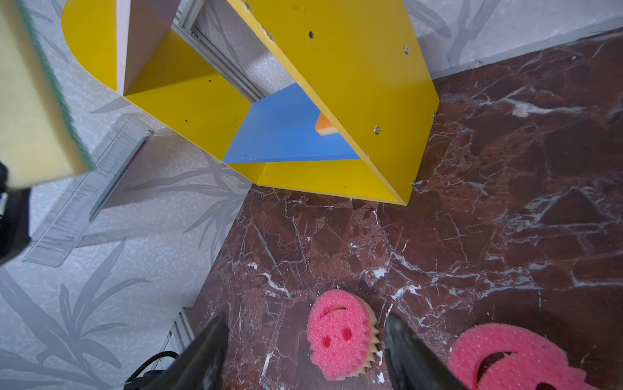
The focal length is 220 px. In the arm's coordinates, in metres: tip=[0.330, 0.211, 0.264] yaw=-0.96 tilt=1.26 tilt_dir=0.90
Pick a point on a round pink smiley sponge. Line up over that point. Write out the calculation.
Round pink smiley sponge: at (342, 332)
Spot straight below the gripper: (452, 360)
Gap right in the image ≈ -0.118 m
Gap up in the image ≈ 0.035 m
Image right, in the arm's axes = (cos(yaw), sin(yaw)) = (cos(-0.96), sin(-0.96)) = (0.574, -0.819)
Image up, in the arm's axes = (-sin(yaw), cos(yaw)) = (0.819, 0.574)
Move = gap right × image right + gap up × image up = -0.118 × (0.574, -0.819) + 0.035 × (0.819, 0.574) = (-0.039, 0.117) m
Target = tip + move = (0.330, 0.211) + (-0.039, 0.117) = (0.291, 0.328) m
Distance to move = √((-0.039)² + 0.117²) = 0.123 m
Lined up already (within 0.02 m)? 0.123 ≥ 0.02, so no
